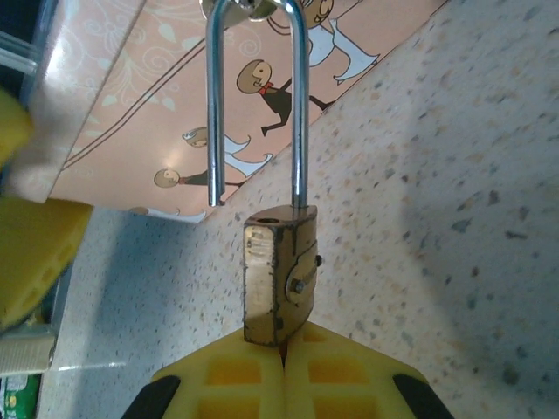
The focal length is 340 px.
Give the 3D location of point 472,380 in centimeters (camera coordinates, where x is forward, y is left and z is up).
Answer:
(7.8, -4.4, -3.8)

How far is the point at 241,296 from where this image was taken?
146 mm

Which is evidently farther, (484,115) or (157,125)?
(157,125)

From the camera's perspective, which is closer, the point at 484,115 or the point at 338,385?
the point at 338,385

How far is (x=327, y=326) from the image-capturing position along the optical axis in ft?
0.36

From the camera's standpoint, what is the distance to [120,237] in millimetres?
275

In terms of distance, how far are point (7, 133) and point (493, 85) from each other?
12.8 centimetres

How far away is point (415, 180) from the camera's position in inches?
3.83

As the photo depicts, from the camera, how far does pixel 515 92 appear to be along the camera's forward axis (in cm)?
8.2

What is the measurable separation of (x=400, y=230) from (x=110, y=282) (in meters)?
0.25

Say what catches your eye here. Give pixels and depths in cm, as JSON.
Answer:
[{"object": "padlock", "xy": [279, 279], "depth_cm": 7.3}, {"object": "key", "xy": [282, 349], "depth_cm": 7.5}]

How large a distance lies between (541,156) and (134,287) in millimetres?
235

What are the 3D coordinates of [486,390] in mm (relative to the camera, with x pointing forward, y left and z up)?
(75, -46, -40)

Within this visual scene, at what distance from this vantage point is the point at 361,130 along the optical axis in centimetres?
11.5

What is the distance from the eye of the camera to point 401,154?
10.2 cm

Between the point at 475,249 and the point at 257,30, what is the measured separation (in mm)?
83

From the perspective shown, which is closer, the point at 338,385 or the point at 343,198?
the point at 338,385

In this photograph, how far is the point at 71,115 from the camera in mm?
109
